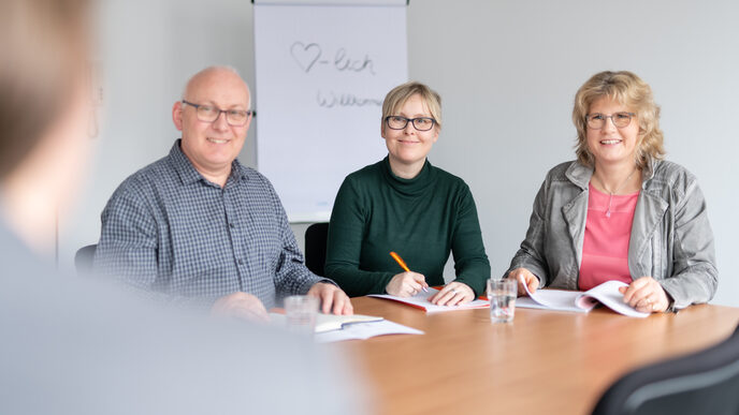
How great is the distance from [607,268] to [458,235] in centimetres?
54

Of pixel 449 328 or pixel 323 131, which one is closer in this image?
pixel 449 328

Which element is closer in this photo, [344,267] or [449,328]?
[449,328]

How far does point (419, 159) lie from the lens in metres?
2.54

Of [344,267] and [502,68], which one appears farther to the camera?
[502,68]

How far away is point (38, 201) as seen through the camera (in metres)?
0.26

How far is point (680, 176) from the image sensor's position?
7.04 feet

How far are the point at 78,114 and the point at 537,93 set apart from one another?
13.4 ft

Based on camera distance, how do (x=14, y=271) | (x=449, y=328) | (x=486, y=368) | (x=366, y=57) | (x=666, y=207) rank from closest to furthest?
(x=14, y=271) → (x=486, y=368) → (x=449, y=328) → (x=666, y=207) → (x=366, y=57)

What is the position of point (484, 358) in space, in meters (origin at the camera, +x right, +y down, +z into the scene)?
(0.22, 0.29, 1.32)

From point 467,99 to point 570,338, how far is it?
292 cm

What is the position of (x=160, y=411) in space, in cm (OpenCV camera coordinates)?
(-8, 8, 25)

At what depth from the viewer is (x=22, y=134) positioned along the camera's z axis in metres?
0.23

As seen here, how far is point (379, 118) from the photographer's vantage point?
3.79 meters

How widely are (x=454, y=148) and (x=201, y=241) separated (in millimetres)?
2608

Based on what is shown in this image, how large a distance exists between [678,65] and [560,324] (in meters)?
2.73

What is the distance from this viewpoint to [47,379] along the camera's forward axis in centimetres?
25

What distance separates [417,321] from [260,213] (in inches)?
26.6

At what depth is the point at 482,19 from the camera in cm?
422

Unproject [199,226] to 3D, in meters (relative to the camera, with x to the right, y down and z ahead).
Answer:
(-0.48, 0.05, 1.91)

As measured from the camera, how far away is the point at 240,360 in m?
0.27

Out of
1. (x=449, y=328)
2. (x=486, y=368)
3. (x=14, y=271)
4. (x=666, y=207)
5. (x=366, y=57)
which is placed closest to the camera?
(x=14, y=271)

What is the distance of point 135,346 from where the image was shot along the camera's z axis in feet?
0.87
